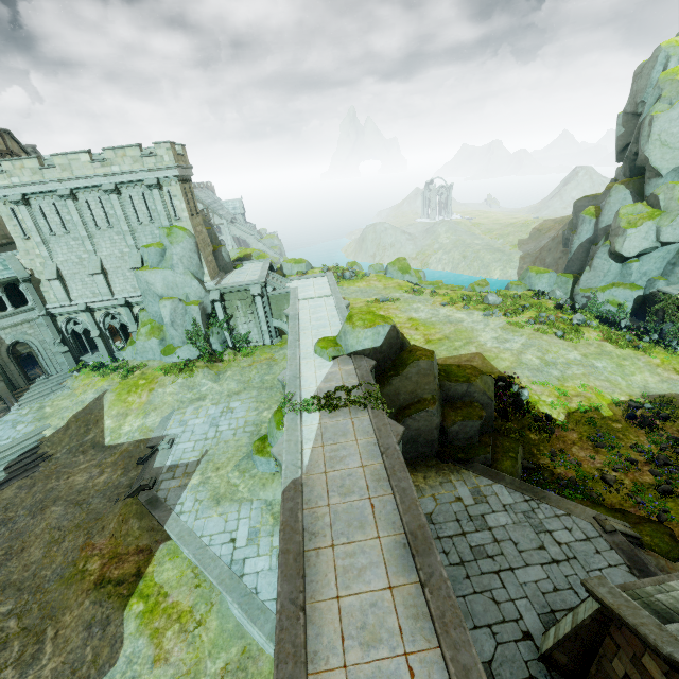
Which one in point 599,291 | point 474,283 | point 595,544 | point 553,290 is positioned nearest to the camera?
point 595,544

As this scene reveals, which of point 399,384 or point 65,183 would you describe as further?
point 65,183

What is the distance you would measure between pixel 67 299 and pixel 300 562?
30.1 metres

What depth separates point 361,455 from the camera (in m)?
12.3

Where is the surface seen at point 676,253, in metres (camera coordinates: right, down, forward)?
(27.89, -7.16, 28.11)

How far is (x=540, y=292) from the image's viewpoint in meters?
34.4

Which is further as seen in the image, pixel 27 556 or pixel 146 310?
pixel 146 310

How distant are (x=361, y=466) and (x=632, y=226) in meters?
32.2

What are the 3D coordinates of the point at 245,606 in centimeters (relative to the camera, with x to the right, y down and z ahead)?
(-349, 992, 1262)

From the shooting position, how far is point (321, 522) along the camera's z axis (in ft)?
33.1

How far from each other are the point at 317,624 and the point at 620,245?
35.8 meters

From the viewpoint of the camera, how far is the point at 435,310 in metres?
34.8

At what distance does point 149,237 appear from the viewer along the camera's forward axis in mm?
27234

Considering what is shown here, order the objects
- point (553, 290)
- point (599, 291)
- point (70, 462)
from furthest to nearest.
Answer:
1. point (553, 290)
2. point (599, 291)
3. point (70, 462)

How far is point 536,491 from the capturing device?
610 inches

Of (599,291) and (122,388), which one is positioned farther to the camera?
(599,291)

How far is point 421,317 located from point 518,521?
2150 cm

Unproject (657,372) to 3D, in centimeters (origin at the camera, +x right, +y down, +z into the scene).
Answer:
(2217, 233, 2369)

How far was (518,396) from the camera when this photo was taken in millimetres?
21000

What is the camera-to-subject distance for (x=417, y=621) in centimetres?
769

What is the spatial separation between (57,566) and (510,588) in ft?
65.7

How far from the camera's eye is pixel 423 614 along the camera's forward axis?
779 cm

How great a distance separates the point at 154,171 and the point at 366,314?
64.8ft
